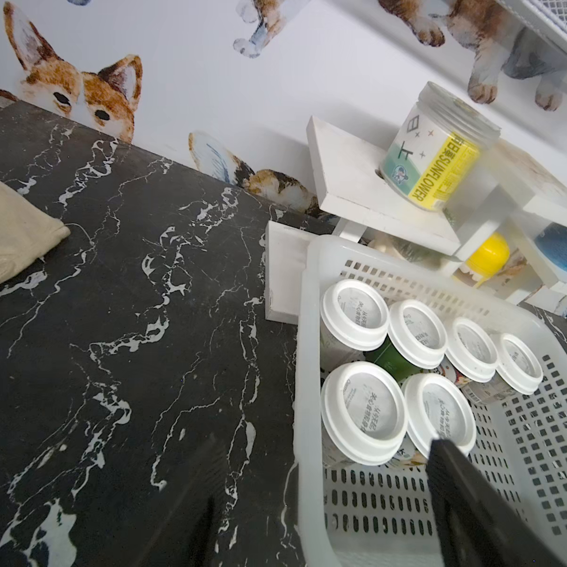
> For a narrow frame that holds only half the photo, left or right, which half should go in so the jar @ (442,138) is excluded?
Left.
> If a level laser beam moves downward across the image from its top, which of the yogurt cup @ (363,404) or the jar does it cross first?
The jar.
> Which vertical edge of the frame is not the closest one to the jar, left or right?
Left.
